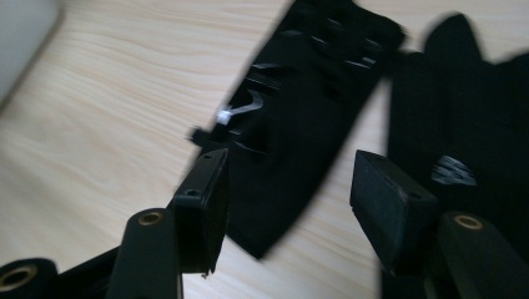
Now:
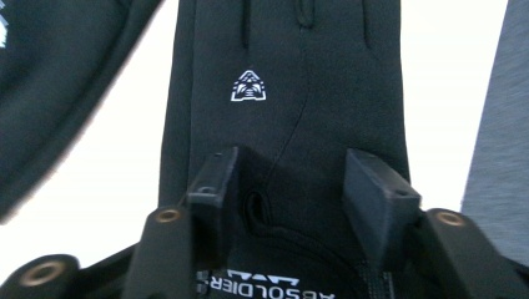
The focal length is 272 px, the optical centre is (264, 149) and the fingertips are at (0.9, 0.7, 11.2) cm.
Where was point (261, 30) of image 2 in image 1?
[461, 124]
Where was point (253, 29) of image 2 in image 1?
[454, 123]
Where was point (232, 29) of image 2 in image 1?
[432, 119]
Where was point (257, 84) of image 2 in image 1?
[462, 170]
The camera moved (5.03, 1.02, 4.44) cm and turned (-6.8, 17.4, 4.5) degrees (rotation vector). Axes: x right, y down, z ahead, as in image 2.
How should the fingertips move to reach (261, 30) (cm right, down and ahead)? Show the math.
Match in image 1: (461, 124)
Lens distortion: small
Corrected for the turn = (461, 124) rotated by (6.8, -17.4, -4.5) degrees = (354, 86)
Parallax in x = 354 - 261 = 93 px
Pixels from centre = 354 - 264 = 90 px
Depth = (focal length * move right - pixels from centre * move ahead) / parallax = (272 * 5.03 - 90 * 4.44) / 93 = (1368.16 - 399.6) / 93 = 968.56 / 93 = 10.4 cm
Right of the camera = (x - centre x) * depth / focal length = (261 - 264) * 10.4 / 272 = -0.1 cm
Down from the camera = (y - centre y) * depth / focal length = (30 - 149) * 10.4 / 272 = -4.6 cm
Offset = (right, down, depth) - fingertips = (-0.1, -4.6, 10.4) - (0.9, 0.7, 11.2) = (-1.0, -5.3, -0.8) cm
Between the fingers? no
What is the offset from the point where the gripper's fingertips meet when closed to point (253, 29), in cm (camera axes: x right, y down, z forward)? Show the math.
Match in image 1: (454, 123)
Lens distortion: small
Corrected for the turn = (454, 123) rotated by (6.8, -17.4, -4.5) degrees = (349, 86)
Parallax in x = 349 - 253 = 96 px
Pixels from centre = 349 - 264 = 85 px
Depth = (focal length * move right - pixels from centre * move ahead) / parallax = (272 * 5.03 - 85 * 4.44) / 96 = (1368.16 - 377.4) / 96 = 990.76 / 96 = 10.3 cm
Right of the camera = (x - centre x) * depth / focal length = (253 - 264) * 10.3 / 272 = -0.4 cm
Down from the camera = (y - centre y) * depth / focal length = (29 - 149) * 10.3 / 272 = -4.5 cm
Offset = (right, down, depth) - fingertips = (-0.4, -4.5, 10.3) - (0.9, 0.7, 11.2) = (-1.3, -5.2, -0.9) cm
Between the fingers? no
